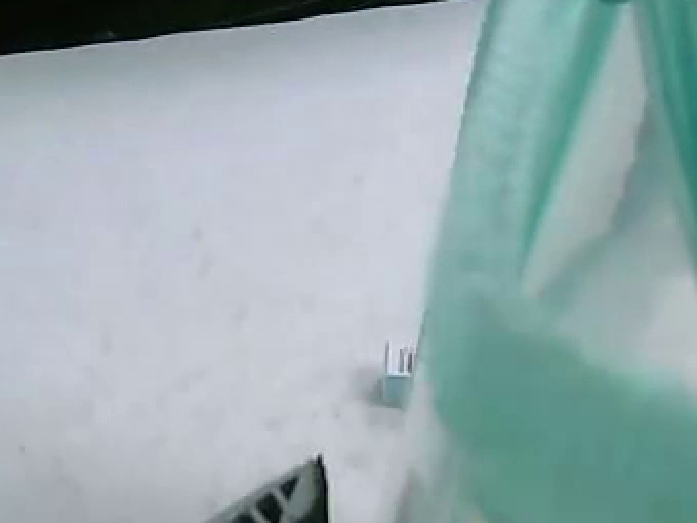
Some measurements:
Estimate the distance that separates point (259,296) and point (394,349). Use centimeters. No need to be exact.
Around 6 centimetres, point to point.
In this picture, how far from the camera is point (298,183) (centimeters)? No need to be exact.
Looks like 42 centimetres.
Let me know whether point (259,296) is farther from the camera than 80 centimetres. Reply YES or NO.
NO.
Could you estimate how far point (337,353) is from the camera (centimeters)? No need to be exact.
34 centimetres or so.
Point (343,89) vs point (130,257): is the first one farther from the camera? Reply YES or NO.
YES.
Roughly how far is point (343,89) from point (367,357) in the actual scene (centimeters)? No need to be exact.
About 18 centimetres apart.
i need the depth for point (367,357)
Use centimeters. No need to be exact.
It's 34 centimetres away.
